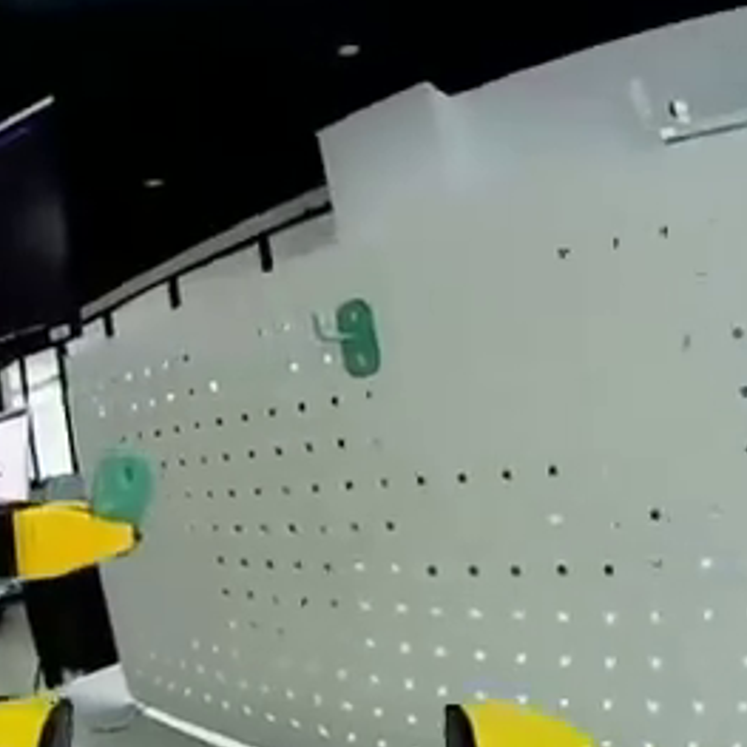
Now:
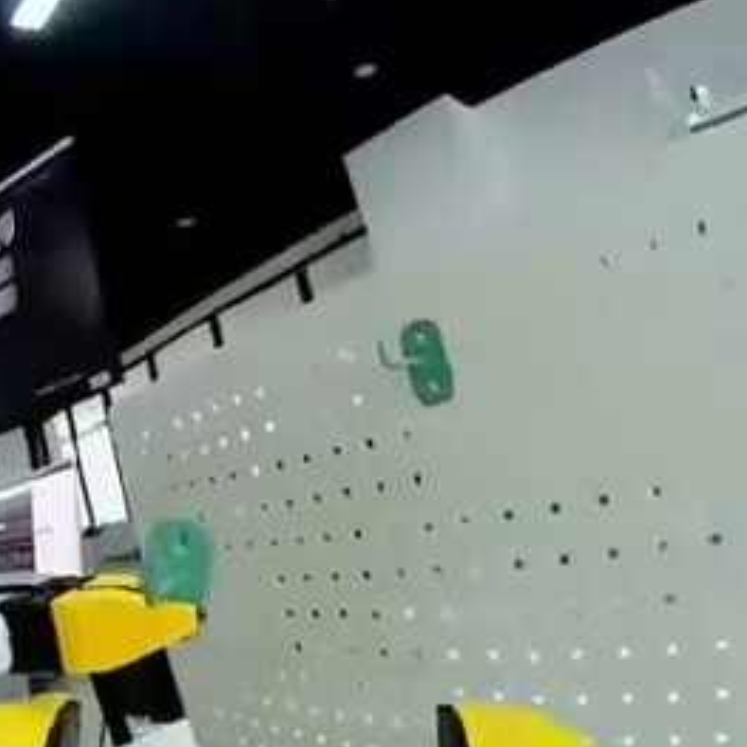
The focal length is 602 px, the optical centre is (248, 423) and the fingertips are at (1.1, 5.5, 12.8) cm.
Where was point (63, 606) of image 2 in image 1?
[23, 518]
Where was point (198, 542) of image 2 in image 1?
[142, 476]
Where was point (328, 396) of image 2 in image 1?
[267, 361]
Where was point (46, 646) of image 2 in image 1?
[5, 552]
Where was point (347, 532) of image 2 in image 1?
[278, 488]
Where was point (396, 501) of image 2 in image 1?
[325, 462]
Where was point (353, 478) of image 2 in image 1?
[286, 438]
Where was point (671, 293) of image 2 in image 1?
[619, 290]
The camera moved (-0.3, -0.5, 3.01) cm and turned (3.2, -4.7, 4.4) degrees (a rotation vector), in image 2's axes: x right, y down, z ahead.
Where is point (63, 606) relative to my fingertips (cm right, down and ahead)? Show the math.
In image 1: (23, 518)
Lens distortion: too large to triangulate
Estimated depth ≈ 18.7 cm
Right of the camera ≈ -6.1 cm
Down from the camera ≈ 6.1 cm
From the fingertips = (right, down, depth) - fingertips = (-6.1, 6.1, 18.7) - (1.1, 5.5, 12.8) = (-7.2, 0.6, 5.9) cm
Is that point where the fingertips would close? no
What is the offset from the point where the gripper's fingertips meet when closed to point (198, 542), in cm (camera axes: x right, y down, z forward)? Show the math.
In image 1: (142, 476)
Lens distortion: small
With the camera's turn undone = (142, 476) rotated by (-3.2, 4.7, -4.4) degrees = (197, 515)
Disparity in y = 515 - 542 = -27 px
Pixels from centre = 515 - 423 = 92 px
Depth = (focal length · move down - pixels from centre · move ahead) / disparity = (602 · (-0.5) - 92 · 3.01) / (-27) = (-301 - 276.92) / (-27) = -577.92 / (-27) = 21.4 cm
Right of the camera = (x - centre x) · depth / focal length = (198 - 248) · 21.4 / 602 = -1.8 cm
Down from the camera = (y - centre y) · depth / focal length = (542 - 423) · 21.4 / 602 = 4.2 cm
From the fingertips = (right, down, depth) - fingertips = (-1.8, 4.2, 21.4) - (1.1, 5.5, 12.8) = (-2.9, -1.3, 8.6) cm
Is that point where the fingertips would close? no
